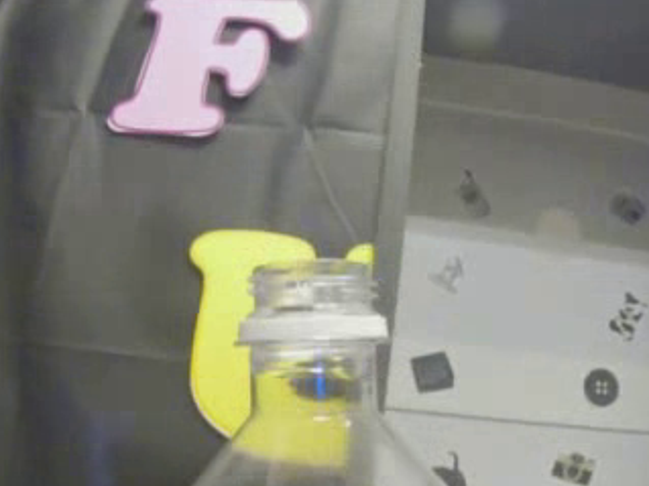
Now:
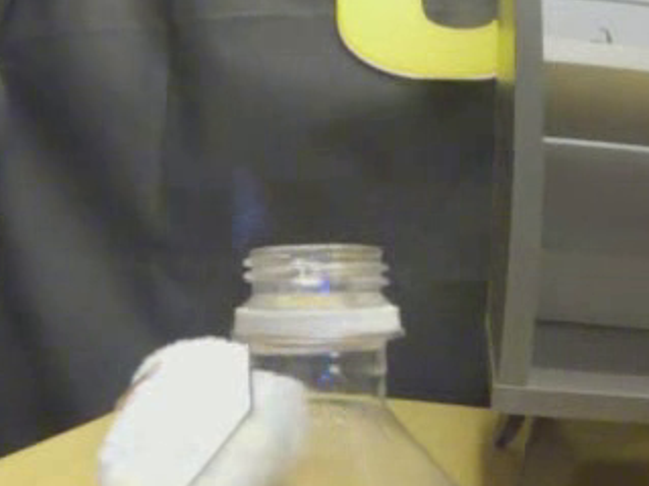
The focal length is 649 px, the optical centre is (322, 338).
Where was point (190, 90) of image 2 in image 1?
[37, 422]
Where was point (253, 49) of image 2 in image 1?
[102, 390]
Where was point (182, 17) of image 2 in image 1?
[35, 336]
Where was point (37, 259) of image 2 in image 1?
out of view
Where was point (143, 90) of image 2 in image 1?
out of view
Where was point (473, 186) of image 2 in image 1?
out of view
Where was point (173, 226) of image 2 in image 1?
out of view
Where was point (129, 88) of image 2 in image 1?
out of view
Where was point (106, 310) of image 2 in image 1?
out of view
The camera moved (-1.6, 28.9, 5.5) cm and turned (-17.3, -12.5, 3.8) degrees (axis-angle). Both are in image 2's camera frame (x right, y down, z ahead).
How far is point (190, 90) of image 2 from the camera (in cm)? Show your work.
Same point in image 1: (37, 422)
Lens distortion: too large to triangulate
Estimated depth ≈ 85.7 cm
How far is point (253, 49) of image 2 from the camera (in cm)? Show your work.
Same point in image 1: (102, 390)
Lens distortion: too large to triangulate
Estimated depth ≈ 82.8 cm
